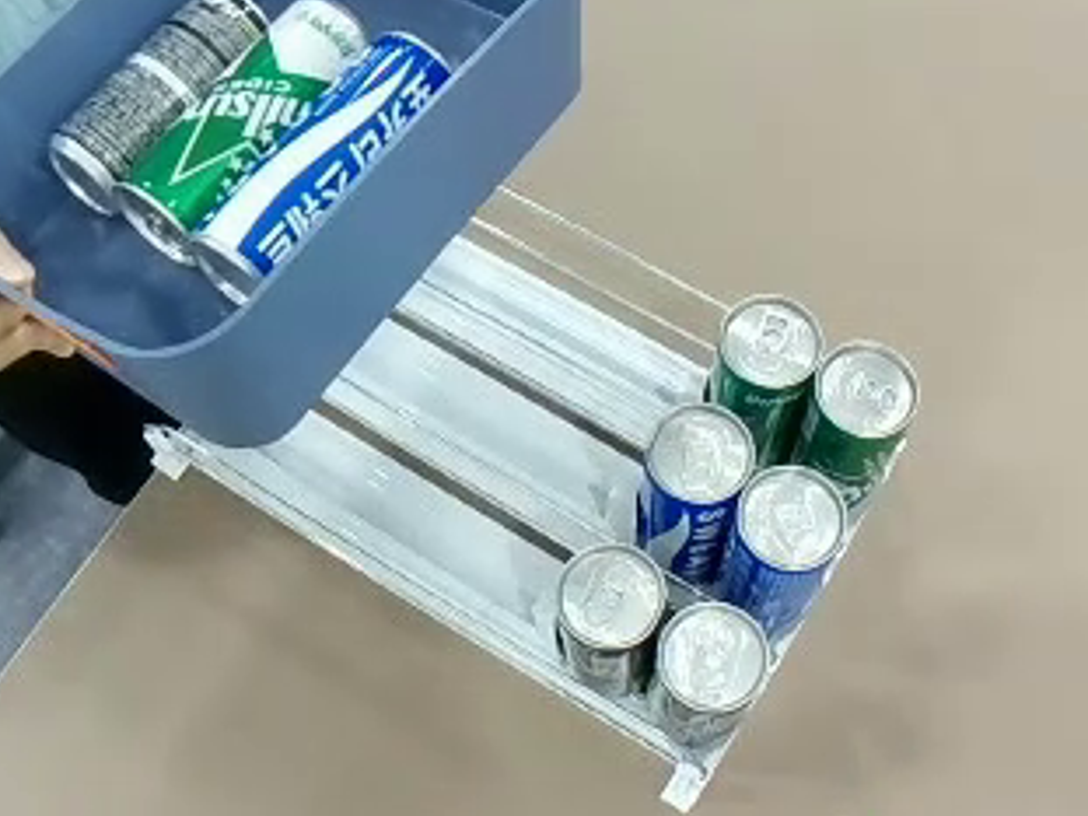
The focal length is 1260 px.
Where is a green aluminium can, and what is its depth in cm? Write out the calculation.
Position in the image: (767, 351)
Edges: (716, 369), (811, 393)
Apparent span = sqrt((811 - 716)^2 + (393 - 369)^2) = 98 px
Actual span: about 4.8 cm
Depth = focal length * actual span / apparent span = 1260 * 4.8 / 98 = 61.7 cm
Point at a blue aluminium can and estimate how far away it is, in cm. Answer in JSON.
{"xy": [253, 211], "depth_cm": 51.7}
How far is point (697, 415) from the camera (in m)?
0.592
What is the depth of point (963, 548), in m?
0.701
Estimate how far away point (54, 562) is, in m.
1.713
